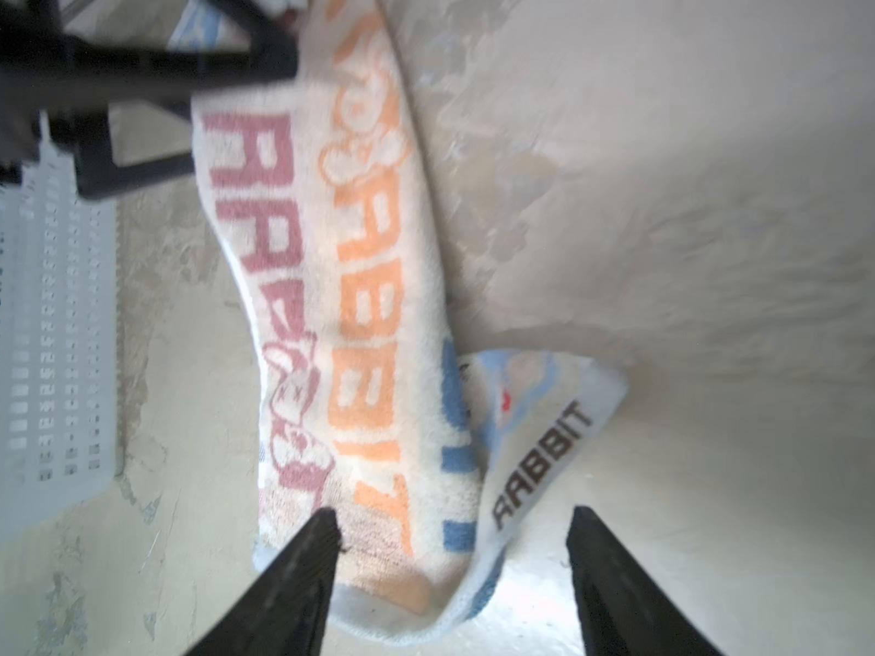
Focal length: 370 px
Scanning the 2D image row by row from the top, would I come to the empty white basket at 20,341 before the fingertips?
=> yes
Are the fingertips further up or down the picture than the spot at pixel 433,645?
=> up
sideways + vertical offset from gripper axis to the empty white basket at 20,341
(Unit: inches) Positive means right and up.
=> -11.2, -1.3
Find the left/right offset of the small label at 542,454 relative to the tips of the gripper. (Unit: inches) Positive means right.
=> 1.3
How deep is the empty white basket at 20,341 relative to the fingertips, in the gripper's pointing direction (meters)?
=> 0.154
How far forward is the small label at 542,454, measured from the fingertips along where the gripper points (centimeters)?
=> 3.6
